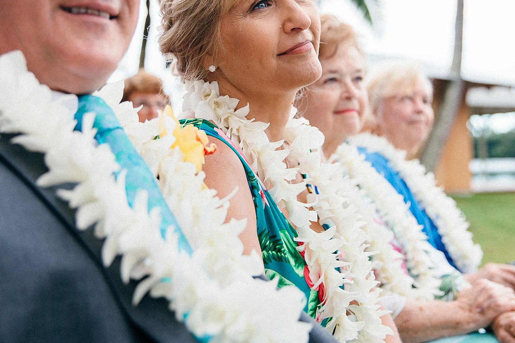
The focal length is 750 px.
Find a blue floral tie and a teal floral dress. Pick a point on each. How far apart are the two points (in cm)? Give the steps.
Blue floral tie: at (128, 162), depth ≈ 101.3 cm
Teal floral dress: at (273, 231), depth ≈ 118.4 cm
Offset in the image plane ≈ 23.6 cm
Depth offset = 118.4 - 101.3 = 17.1 cm
Total distance = √(offset in the image plane² + depth offset²) = √(23.6² + 17.1²) = 29.1 cm
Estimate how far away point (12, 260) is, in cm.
93.3
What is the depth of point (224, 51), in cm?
126.1
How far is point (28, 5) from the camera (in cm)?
99.3
